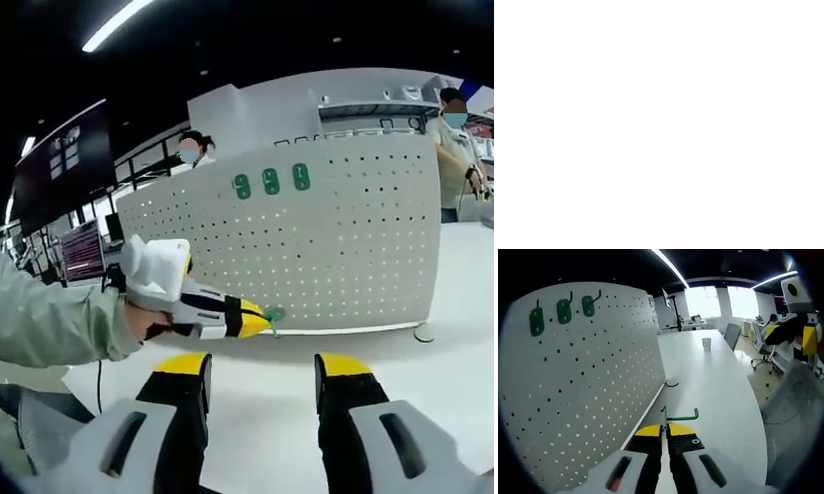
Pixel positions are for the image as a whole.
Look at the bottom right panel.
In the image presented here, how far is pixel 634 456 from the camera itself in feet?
0.164

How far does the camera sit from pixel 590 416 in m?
0.150

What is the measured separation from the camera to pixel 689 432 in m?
0.079

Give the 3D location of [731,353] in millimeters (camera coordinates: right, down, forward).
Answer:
(442, -128, 584)

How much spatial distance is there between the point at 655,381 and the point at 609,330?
0.237 metres

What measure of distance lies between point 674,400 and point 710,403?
0.118 meters

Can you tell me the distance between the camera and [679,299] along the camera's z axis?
15.278 feet

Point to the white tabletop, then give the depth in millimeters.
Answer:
(711, 386), 366 millimeters

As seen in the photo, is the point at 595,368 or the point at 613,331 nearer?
the point at 595,368

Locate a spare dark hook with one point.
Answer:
(671, 386)

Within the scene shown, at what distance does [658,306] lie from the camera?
15.428 feet

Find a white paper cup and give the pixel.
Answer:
(707, 344)

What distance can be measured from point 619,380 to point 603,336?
101mm

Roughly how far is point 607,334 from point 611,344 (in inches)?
0.84

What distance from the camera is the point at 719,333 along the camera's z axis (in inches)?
46.71

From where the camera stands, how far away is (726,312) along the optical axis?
4078 millimetres

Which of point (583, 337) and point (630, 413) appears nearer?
point (583, 337)

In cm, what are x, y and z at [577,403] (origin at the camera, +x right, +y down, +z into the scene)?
(-13.7, 4.8, 12.9)

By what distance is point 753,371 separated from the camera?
1.599 metres

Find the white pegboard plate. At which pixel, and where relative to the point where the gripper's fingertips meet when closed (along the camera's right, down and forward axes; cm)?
(584,386), offset (-12.7, -2.9, 2.0)

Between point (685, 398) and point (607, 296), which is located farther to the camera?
point (685, 398)
